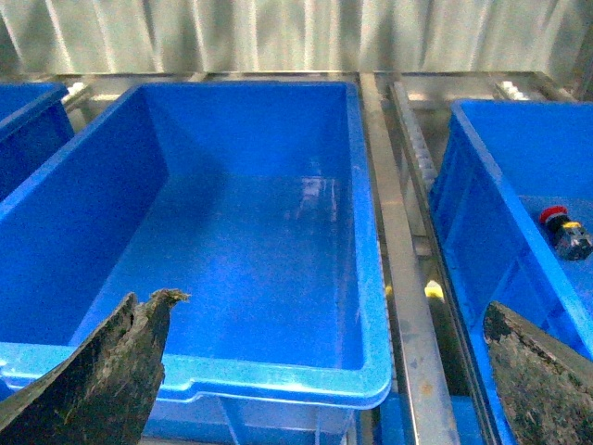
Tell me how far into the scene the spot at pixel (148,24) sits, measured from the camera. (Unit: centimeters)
The spot at pixel (148,24) sits about 97.4 cm away.
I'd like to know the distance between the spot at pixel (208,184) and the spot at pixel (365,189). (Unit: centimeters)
About 37.7 cm.
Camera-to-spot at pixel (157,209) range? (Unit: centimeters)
Maybe 63.6 cm.
